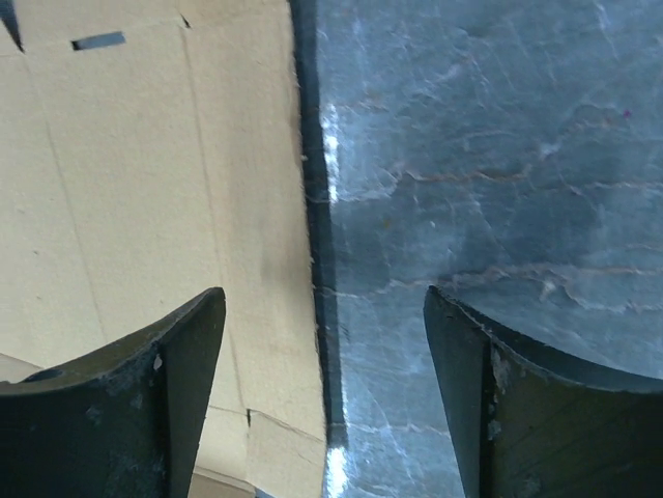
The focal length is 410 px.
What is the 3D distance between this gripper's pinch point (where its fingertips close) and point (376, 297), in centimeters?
2.4

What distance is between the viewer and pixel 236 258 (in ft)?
0.583

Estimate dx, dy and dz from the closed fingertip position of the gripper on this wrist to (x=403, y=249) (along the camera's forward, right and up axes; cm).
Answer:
(0.1, 3.0, 1.8)

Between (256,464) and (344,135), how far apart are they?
168 mm

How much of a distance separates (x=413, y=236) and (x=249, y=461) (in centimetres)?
14.9

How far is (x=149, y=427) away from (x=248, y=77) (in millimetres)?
119

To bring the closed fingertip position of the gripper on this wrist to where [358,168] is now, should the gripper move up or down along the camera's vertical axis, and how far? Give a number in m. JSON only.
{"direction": "up", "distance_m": 0.047}

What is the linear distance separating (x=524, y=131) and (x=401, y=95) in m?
0.040

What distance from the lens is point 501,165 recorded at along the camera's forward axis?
13.0cm

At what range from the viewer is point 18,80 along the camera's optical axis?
191 mm

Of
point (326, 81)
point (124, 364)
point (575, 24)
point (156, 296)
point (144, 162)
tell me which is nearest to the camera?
point (124, 364)

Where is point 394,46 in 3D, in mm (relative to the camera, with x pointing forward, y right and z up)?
(130, 21, 65)

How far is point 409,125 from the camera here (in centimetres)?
13.6

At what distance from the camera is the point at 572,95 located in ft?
0.384

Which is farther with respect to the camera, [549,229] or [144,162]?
[144,162]

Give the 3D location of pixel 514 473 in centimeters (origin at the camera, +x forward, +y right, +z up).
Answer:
(8.1, 3.7, -4.5)

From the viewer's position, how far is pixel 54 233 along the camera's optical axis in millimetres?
217

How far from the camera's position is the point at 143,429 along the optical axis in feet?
0.274

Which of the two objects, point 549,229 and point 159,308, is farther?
point 159,308

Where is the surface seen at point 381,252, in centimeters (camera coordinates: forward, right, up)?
(15.4, 2.0, -0.1)

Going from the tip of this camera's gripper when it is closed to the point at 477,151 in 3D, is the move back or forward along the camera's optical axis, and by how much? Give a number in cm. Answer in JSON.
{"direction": "back", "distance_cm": 1.8}

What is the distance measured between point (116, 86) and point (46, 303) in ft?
0.477

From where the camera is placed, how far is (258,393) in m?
0.199

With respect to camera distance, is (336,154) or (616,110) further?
(336,154)

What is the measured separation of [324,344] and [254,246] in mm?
53

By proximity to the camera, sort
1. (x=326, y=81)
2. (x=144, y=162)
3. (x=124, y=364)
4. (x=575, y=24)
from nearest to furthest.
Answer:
(x=124, y=364), (x=575, y=24), (x=326, y=81), (x=144, y=162)

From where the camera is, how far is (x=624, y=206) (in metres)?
0.121
